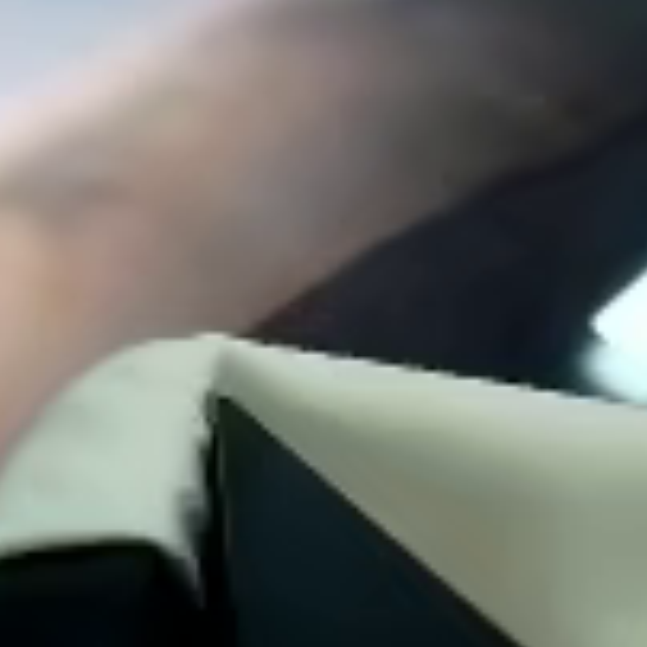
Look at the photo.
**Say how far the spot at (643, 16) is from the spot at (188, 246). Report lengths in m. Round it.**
About 0.41 m.

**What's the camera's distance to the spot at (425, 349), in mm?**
About 862 mm.

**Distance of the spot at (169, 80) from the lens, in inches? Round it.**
About 38 in.

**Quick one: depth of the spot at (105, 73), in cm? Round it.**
About 94 cm.

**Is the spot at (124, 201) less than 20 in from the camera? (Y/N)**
N.

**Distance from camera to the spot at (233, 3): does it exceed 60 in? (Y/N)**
N.

